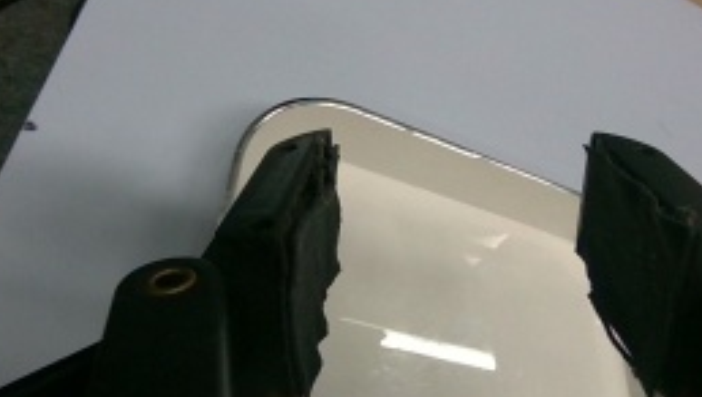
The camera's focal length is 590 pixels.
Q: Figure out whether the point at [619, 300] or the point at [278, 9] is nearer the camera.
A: The point at [619, 300].
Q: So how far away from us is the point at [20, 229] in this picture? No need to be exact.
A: Around 138 mm.
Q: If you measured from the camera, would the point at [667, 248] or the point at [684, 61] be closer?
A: The point at [667, 248].
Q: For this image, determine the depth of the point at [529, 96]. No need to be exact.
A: Around 246 mm.
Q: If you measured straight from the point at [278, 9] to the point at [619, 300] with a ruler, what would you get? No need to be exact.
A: Around 157 mm.
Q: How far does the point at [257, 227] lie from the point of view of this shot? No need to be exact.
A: Around 78 mm.
